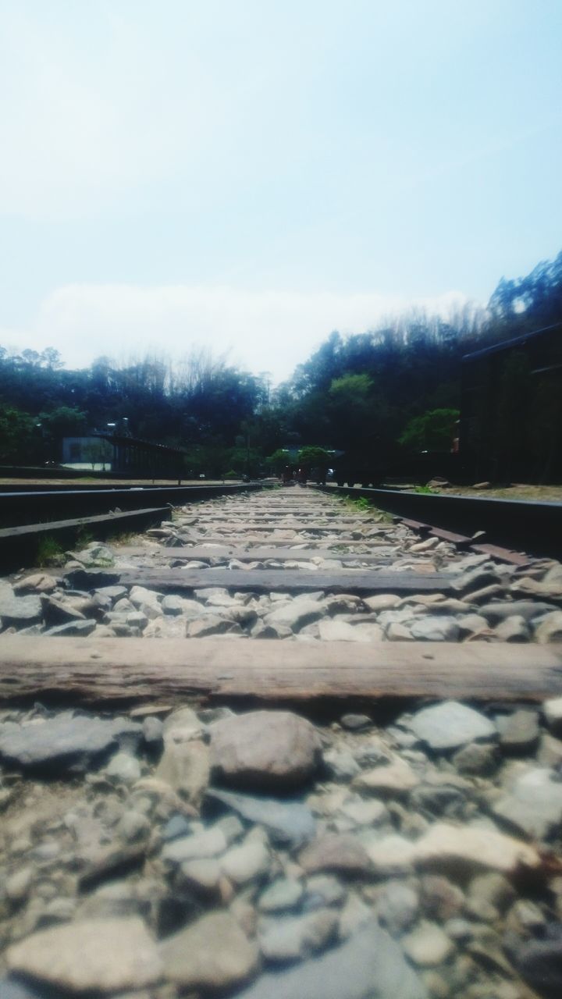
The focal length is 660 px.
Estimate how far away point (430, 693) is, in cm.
152.6
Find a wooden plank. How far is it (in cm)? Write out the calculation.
Position in the image: (277, 578)
Edge pixels: (70, 575), (451, 581)
Size in pixels = √((451 − 70)² + (581 − 575)²) = 381 px
Actual size ≈ 120.0 cm
Distance = focal length × actual size / size in pixels = 660 × 120.0 / 381 = 207.9 cm
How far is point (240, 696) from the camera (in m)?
1.52
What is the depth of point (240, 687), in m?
1.53
